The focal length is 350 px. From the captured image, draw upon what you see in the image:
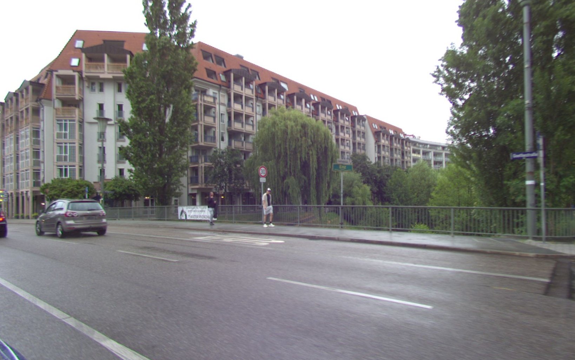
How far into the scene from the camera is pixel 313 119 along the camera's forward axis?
48907mm

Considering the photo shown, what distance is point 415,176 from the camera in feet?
248

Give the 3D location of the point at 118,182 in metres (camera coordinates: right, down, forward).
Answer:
(-19.19, 0.26, 40.50)

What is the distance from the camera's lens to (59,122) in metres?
44.7

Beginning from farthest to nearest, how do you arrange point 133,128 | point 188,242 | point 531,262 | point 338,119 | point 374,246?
1. point 338,119
2. point 133,128
3. point 188,242
4. point 374,246
5. point 531,262

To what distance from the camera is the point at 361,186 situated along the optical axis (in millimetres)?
59227

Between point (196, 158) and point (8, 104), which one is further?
point (8, 104)

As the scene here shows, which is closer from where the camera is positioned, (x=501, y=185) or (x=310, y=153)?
(x=501, y=185)

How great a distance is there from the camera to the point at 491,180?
1553 centimetres

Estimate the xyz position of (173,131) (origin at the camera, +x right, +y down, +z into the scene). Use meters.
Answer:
(-10.91, -4.49, 33.99)

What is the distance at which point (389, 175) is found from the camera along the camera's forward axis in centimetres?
7484

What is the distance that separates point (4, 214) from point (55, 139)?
35.5 m

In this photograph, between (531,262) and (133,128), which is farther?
(133,128)

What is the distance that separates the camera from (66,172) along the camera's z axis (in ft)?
153

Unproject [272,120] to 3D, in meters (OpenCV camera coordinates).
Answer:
(-1.91, -7.31, 44.75)

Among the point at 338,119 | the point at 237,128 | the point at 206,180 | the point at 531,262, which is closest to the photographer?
the point at 531,262

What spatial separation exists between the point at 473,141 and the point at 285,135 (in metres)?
30.0

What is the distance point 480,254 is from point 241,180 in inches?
1794

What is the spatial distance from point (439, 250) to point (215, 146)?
42538 millimetres

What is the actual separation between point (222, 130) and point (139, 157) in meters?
19.7

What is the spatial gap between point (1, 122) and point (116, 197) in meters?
33.1

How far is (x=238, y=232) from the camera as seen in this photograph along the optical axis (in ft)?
51.8

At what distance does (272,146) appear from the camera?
4532 cm
